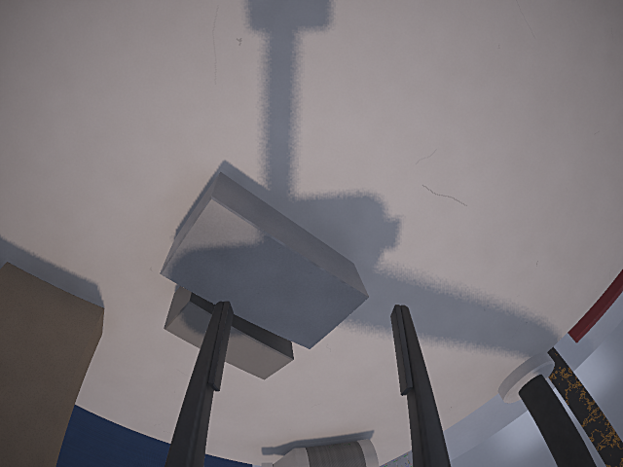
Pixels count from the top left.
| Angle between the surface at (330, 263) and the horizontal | 90 degrees |
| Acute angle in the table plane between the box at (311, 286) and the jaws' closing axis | 40 degrees |
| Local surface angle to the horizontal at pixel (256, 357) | 0 degrees |
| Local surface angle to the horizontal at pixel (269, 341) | 89 degrees |
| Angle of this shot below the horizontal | 60 degrees |
